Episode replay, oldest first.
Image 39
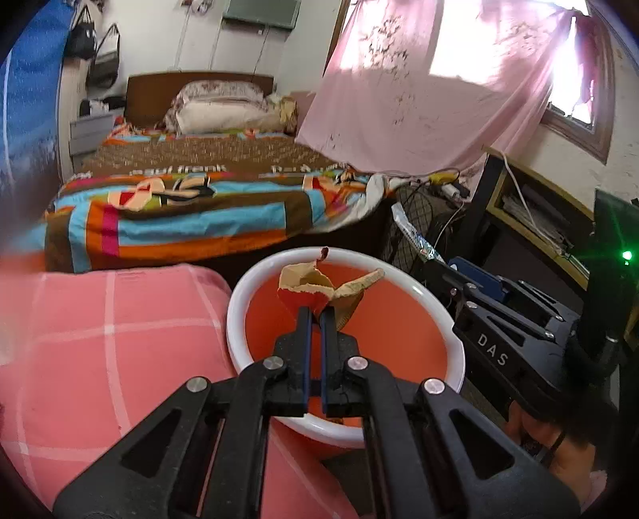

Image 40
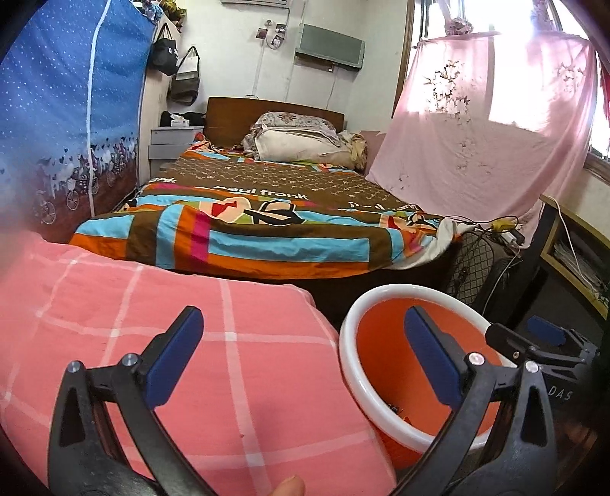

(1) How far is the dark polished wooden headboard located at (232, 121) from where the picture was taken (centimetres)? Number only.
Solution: 196.3
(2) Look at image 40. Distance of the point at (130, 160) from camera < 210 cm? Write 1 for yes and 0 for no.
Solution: 1
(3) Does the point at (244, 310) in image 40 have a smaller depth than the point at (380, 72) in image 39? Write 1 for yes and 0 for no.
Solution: 1
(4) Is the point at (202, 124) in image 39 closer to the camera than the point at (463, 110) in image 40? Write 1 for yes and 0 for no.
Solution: 0
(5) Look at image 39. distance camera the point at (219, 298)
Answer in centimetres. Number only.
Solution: 26.3
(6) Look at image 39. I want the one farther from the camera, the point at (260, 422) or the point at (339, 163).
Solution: point at (339, 163)
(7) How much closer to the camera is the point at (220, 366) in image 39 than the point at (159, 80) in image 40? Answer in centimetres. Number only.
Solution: 120.5
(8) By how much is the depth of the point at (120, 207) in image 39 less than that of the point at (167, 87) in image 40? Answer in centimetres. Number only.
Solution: 122.0
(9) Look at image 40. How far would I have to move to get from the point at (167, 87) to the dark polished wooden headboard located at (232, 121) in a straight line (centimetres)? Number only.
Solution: 79.5
